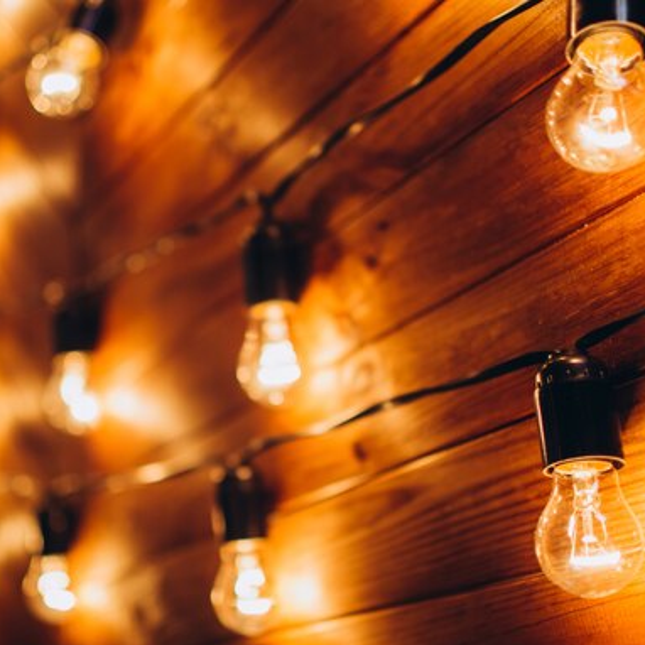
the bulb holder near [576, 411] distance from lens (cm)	72.9
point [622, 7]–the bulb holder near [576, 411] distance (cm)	18.2
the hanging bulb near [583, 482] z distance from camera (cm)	74.0
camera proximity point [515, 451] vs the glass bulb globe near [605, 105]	glass bulb globe near [605, 105]
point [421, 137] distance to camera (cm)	92.9
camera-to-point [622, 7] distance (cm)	71.2
